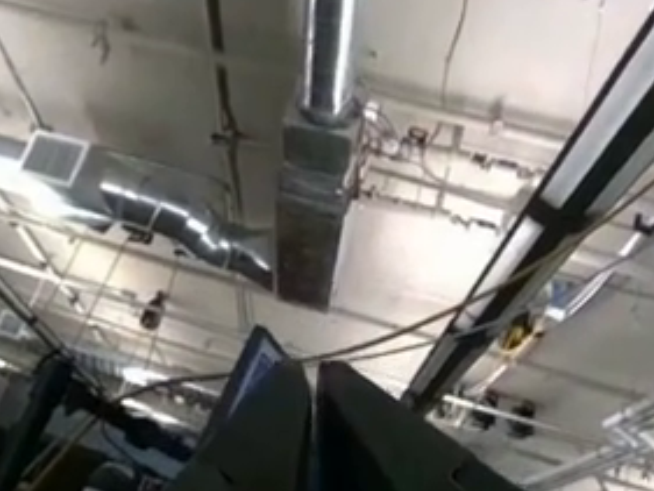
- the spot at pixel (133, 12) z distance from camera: 9.2ft
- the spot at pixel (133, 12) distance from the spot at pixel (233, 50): 1.3ft
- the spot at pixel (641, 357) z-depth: 13.5ft
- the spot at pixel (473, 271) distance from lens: 12.4ft
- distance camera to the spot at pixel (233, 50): 9.4ft
